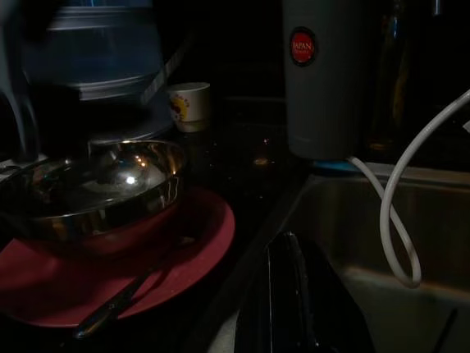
Any idea how wide the small cup is? In cm, please. No need to be exact. Answer in a sentence.
Side to side, the width of the small cup is about 7cm.

How far into the scene is the bowl, counting from the camera? In cm, please. No need to be exact. Answer in a sentence.
The picture puts the bowl at a depth of 26cm.

How distant is the pink plate located at (46,291) from the small cup located at (190,98)? In cm, please. No need to be exact. Answer in a sentence.
The direct distance between the small cup located at (190,98) and the pink plate located at (46,291) works out to 42cm.

Which is closer: the pink plate, the small cup? Answer in a sentence.
Checking the pink plate against the small cup, the one with less depth is the pink plate.

